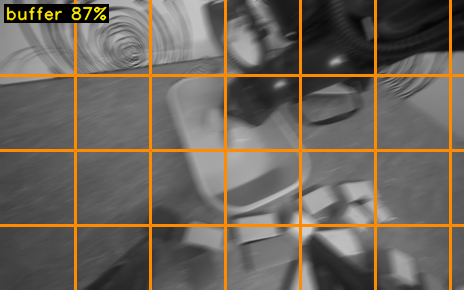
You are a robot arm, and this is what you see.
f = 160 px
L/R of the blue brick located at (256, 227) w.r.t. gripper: Right.
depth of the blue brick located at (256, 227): 22.8 cm.
